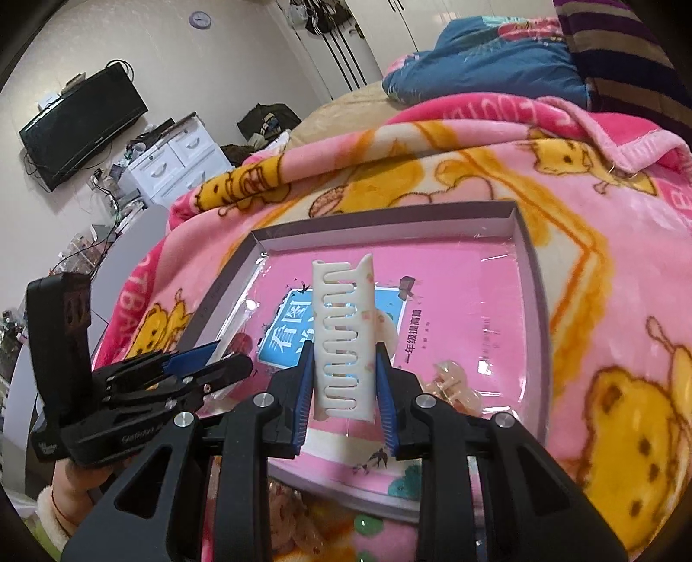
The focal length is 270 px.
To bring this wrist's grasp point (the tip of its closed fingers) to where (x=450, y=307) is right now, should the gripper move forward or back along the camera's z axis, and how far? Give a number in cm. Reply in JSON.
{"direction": "forward", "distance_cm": 6.0}

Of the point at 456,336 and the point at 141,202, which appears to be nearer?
the point at 456,336

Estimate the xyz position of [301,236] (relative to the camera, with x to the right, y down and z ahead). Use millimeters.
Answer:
(-50, -56, 300)

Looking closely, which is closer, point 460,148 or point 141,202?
point 460,148

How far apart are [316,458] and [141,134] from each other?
1.71m

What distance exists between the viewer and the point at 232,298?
29.3 centimetres

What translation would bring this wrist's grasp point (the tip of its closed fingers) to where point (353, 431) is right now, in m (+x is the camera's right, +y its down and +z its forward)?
(0.005, 0.060, 0.028)

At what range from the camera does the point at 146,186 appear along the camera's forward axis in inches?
38.19

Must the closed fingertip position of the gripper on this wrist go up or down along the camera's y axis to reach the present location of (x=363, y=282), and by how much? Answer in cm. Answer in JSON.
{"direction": "up", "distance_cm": 3.8}

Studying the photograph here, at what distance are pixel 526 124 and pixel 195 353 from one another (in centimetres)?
49.0

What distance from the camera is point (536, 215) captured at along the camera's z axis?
206 millimetres

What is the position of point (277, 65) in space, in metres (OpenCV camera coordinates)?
(-0.707, -2.325, 2.028)

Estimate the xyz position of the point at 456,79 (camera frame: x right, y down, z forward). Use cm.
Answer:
(21.5, -39.6, 36.1)

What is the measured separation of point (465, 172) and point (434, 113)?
135mm

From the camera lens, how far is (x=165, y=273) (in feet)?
1.33

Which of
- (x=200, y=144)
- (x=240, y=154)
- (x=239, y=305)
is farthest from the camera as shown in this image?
(x=240, y=154)

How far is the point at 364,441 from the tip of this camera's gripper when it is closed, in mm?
68

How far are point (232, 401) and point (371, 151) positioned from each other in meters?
0.36

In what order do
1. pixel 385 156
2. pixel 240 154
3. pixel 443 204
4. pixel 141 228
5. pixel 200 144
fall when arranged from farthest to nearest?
pixel 240 154 → pixel 200 144 → pixel 141 228 → pixel 385 156 → pixel 443 204

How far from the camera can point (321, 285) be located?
0.365ft

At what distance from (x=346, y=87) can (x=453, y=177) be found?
3110mm

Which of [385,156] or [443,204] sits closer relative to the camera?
[443,204]

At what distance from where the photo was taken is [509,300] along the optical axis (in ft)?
0.56

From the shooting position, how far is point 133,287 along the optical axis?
1.223 ft

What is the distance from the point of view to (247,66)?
1.70m

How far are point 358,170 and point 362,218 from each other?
0.18 m

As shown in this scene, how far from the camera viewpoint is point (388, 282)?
0.23m
